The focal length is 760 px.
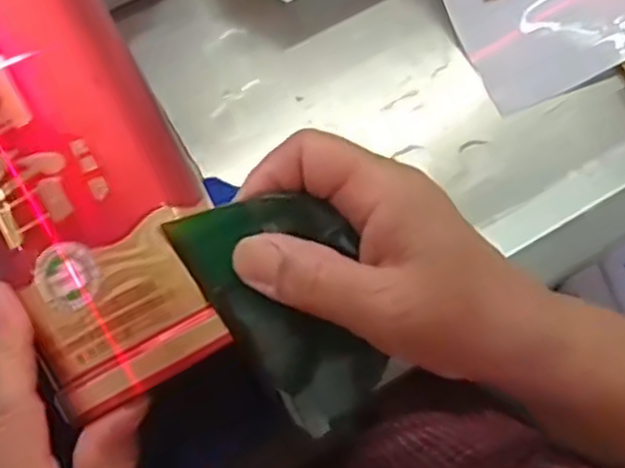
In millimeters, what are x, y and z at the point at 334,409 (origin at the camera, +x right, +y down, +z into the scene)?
(8, 65, 281)

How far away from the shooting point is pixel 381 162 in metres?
0.27

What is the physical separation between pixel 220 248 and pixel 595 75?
24.8cm

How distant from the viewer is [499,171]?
0.41 m

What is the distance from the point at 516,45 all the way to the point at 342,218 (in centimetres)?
19.1

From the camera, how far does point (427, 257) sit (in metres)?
0.26

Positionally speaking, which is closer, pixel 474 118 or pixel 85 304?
pixel 85 304

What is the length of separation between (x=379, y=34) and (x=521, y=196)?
0.12 m

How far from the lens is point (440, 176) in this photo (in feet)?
1.32

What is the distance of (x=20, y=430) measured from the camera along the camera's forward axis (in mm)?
257

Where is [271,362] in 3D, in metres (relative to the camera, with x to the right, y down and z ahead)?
(-0.015, 0.047, 0.274)

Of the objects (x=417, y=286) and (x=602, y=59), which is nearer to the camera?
(x=417, y=286)

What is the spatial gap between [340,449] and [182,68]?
0.22 meters

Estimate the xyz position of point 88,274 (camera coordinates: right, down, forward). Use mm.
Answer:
(-77, 14, 259)

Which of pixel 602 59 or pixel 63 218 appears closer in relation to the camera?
pixel 63 218

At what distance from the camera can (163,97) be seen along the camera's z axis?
1.350 feet

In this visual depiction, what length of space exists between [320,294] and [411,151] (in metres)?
0.17

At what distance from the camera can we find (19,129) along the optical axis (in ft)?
0.86

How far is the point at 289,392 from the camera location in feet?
0.91

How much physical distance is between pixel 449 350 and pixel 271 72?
0.711 feet

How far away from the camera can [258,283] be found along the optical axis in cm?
26.5
